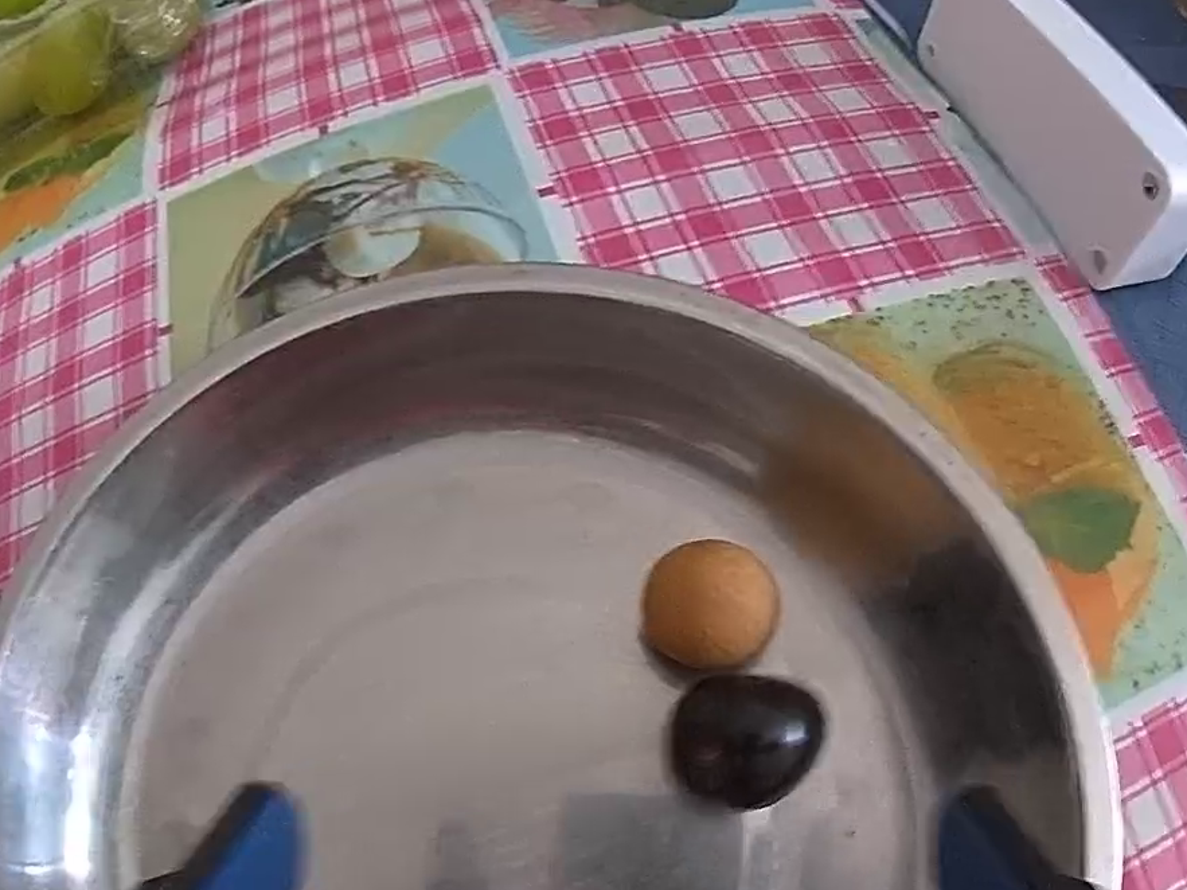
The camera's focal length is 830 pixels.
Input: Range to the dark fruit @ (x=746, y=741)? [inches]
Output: 5.9 in.
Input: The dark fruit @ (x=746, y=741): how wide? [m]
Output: 0.030 m.
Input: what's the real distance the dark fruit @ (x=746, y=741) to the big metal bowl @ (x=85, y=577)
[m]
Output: 0.148 m.
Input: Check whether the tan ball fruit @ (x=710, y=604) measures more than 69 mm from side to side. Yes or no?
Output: No.
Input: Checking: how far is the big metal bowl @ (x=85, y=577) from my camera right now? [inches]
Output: 6.3 in.
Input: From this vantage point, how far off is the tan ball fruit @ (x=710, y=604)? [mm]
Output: 156 mm.
